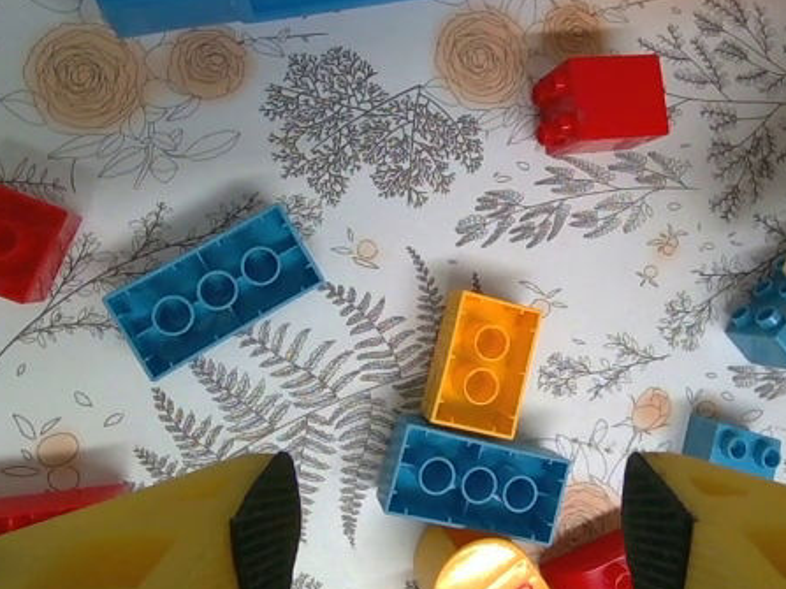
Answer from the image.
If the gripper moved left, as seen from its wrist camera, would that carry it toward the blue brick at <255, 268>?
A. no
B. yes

B

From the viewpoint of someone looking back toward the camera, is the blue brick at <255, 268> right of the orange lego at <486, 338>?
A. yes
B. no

A

